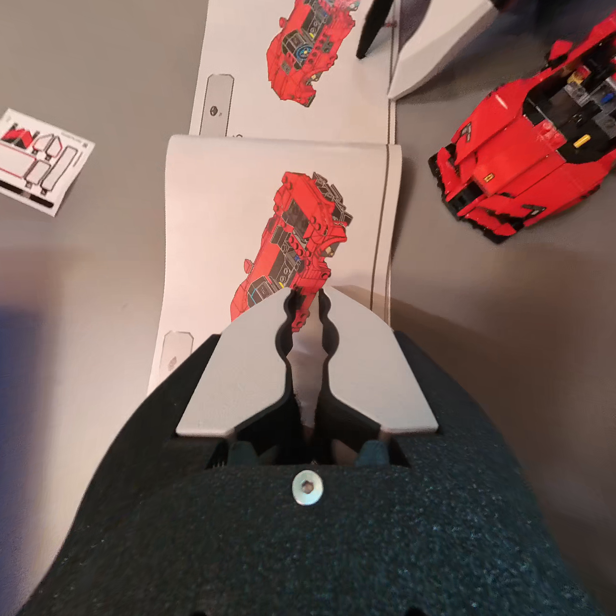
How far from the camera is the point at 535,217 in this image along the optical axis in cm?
13.2

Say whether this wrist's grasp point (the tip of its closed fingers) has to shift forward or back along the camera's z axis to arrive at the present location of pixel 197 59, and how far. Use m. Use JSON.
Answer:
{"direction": "forward", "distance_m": 0.025}

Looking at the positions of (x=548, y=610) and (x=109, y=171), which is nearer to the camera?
(x=548, y=610)

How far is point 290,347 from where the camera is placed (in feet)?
0.351

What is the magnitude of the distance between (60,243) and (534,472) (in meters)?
0.301

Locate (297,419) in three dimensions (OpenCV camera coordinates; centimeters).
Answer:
(-0.6, 6.1, 14.2)

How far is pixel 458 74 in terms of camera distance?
161 mm

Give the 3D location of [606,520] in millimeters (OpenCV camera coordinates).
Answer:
(153, 109, 133)

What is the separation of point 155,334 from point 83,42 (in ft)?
0.673

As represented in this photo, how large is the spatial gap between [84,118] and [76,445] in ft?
0.662

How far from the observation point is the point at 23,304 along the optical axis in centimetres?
15.6

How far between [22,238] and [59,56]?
0.127 m

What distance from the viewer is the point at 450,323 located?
0.146m

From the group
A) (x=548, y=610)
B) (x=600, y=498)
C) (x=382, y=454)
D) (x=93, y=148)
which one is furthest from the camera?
(x=93, y=148)

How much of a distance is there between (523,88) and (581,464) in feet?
0.641

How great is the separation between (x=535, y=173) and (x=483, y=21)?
72 mm

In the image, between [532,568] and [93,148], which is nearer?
[532,568]

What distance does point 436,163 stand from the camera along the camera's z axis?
0.493 ft

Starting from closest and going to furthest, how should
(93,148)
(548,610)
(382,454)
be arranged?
(548,610), (382,454), (93,148)

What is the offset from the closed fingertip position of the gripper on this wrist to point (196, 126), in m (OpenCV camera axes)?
(-0.070, -0.106, 0.019)

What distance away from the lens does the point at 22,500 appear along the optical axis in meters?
0.144

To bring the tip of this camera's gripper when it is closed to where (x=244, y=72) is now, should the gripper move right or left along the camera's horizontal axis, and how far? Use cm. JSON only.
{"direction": "left", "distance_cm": 4.0}

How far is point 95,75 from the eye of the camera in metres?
0.171

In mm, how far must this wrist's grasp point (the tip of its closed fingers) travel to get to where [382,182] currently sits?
71

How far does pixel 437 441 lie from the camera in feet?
0.200

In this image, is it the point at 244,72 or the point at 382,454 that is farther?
the point at 244,72

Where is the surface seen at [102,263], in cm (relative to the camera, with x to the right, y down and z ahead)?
(-12.5, -2.7, 15.7)
